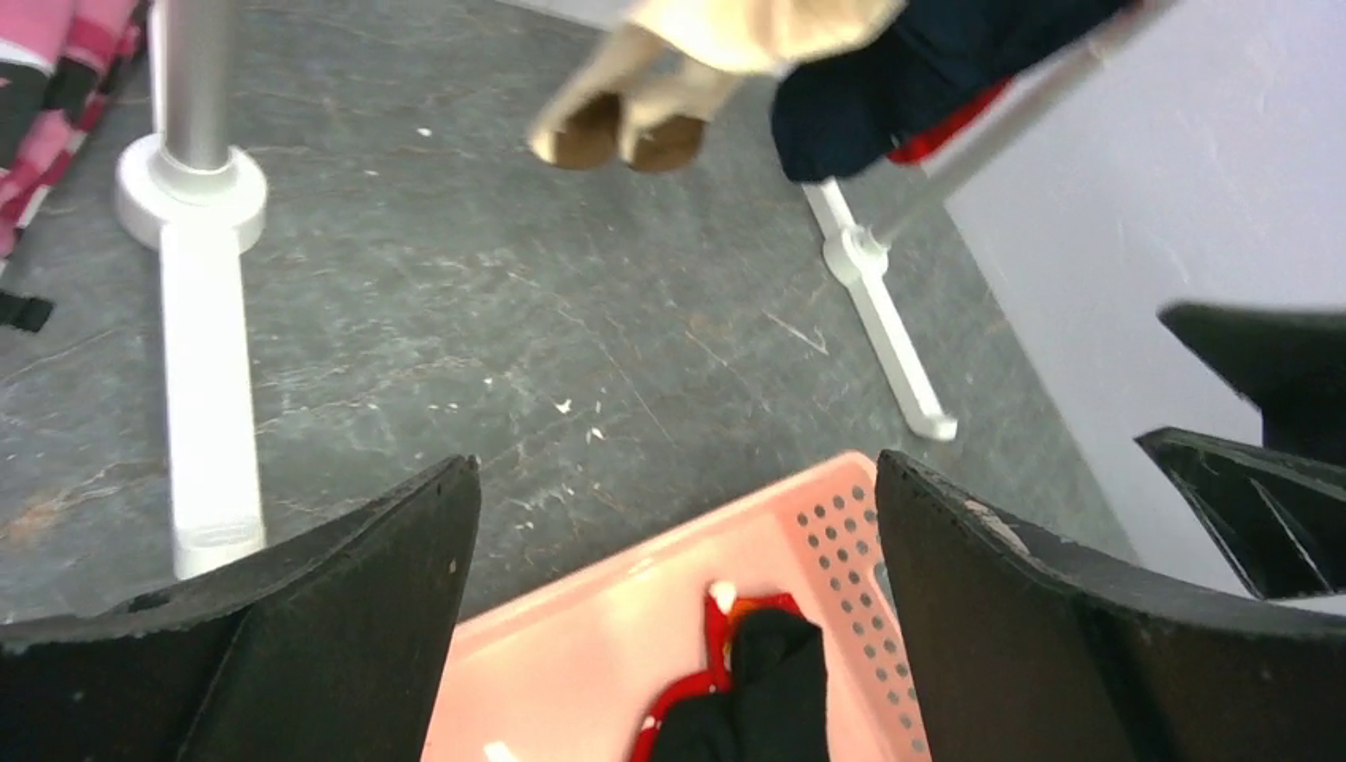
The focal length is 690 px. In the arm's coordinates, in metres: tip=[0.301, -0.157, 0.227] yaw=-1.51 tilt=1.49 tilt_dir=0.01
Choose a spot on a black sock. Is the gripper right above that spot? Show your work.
Black sock: at (764, 699)
Spot straight below the gripper: (484, 616)
Offset right in the picture ≈ 0.172 m
Offset up in the picture ≈ -0.003 m
Picture right, in the arm's axes = (cos(yaw), sin(yaw)) = (cos(-1.51), sin(-1.51)) = (0.061, -0.998)
Picture up, in the arm's axes = (-sin(yaw), cos(yaw)) = (0.998, 0.061)
Move = offset right · picture right + offset up · picture up = 0.172 · (0.061, -0.998) + (-0.003) · (0.998, 0.061) = (0.007, -0.172) m
New position = tip + move = (0.301, -0.157) + (0.007, -0.172) = (0.308, -0.329) m
Length of the move = √(0.007² + (-0.172)²) = 0.172 m
Lined up (within 0.02 m)? 0.172 ≥ 0.02, so no
